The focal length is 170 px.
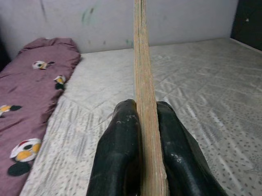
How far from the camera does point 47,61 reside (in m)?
1.127

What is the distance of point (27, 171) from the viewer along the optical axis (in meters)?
0.479

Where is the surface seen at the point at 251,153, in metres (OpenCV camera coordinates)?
(0.339, 0.159, 0.467)

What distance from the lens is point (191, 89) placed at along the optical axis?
2.503 feet

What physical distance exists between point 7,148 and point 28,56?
82.6 centimetres

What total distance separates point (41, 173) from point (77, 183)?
124mm

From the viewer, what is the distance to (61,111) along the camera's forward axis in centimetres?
72.7

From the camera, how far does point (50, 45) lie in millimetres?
1233

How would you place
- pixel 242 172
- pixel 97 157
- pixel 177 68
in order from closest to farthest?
pixel 97 157, pixel 242 172, pixel 177 68

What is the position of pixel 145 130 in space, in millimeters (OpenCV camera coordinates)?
(6, 14, 70)

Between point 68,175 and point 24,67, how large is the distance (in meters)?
0.890

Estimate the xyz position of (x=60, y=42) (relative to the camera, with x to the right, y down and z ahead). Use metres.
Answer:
(-0.534, -0.417, 1.249)

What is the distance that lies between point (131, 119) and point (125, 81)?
824 mm

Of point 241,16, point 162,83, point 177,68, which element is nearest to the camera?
point 162,83

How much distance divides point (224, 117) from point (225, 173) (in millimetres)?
232

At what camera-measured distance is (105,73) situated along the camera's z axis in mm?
999

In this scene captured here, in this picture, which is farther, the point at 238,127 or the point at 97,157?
the point at 238,127

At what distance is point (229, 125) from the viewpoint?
561 mm

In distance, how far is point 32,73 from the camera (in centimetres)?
100.9

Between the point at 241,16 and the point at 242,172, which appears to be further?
the point at 241,16

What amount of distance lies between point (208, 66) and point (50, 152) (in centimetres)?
88.1

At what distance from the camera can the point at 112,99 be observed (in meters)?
0.755
